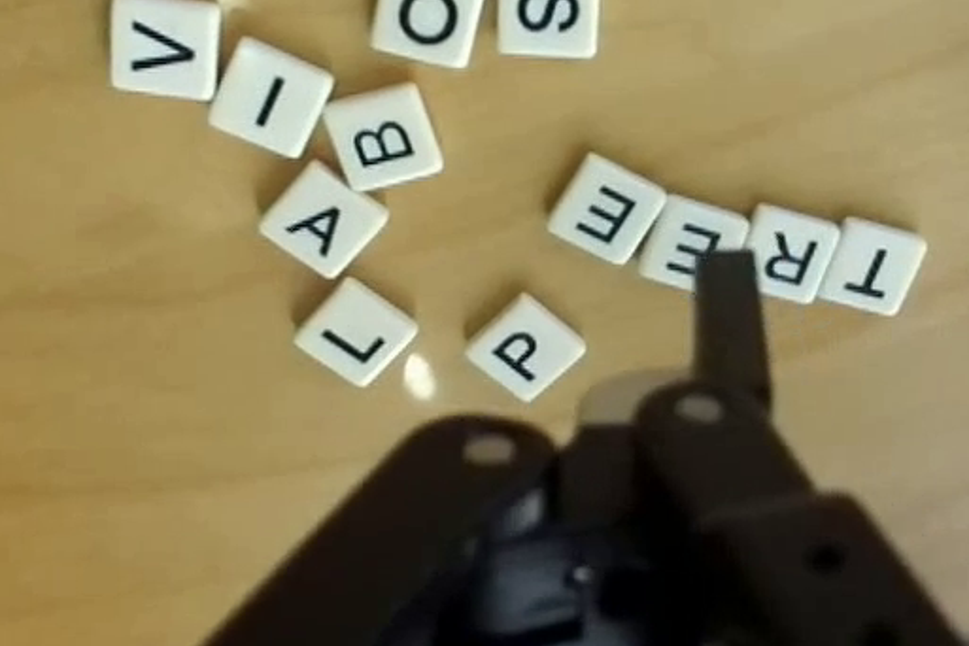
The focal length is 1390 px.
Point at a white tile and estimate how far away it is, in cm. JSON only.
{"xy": [163, 29], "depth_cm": 25.4}
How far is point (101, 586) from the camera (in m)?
0.313
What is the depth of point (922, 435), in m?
0.317
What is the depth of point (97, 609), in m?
0.316
